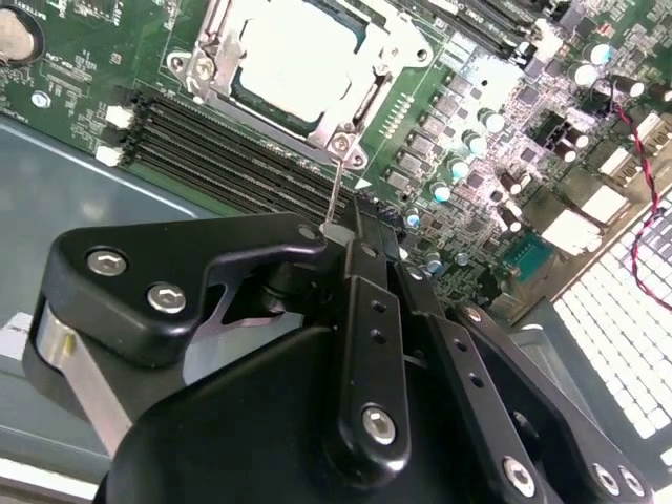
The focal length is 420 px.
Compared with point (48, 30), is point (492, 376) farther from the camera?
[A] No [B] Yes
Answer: A
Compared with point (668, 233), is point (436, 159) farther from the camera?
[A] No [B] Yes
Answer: B
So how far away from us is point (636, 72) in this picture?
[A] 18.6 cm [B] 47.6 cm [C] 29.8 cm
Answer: A
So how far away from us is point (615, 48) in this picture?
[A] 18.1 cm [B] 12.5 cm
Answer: A
